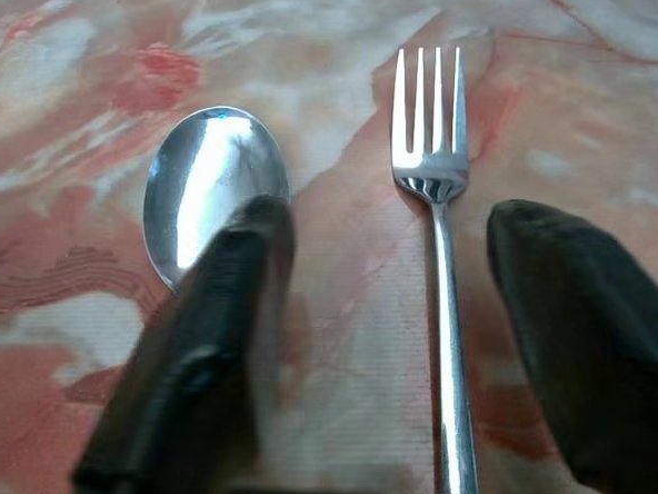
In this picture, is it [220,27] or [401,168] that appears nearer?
[401,168]

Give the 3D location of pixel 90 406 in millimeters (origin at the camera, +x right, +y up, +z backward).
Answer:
(-56, -38, -107)

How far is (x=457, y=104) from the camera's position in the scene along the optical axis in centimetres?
15.2

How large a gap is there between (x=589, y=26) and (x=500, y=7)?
0.04 m

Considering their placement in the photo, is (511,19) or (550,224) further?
(511,19)

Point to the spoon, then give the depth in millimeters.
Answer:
(217,184), 117 millimeters

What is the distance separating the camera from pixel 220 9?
0.662 ft

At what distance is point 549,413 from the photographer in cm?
8.5

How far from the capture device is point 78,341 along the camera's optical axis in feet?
0.38

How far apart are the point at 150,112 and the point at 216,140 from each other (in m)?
0.06

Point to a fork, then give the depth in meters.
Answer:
(435, 160), 0.137 meters

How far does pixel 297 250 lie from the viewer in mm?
125

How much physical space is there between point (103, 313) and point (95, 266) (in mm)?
16

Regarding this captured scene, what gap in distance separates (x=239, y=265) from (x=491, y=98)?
126 millimetres

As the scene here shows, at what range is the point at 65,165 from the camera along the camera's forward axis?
0.497 feet

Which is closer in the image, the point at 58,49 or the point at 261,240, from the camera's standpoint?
the point at 261,240

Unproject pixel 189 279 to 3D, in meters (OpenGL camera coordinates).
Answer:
(-0.021, -0.005, -0.068)

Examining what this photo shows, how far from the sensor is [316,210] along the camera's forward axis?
13.2 cm

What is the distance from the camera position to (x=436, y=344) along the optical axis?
0.11m
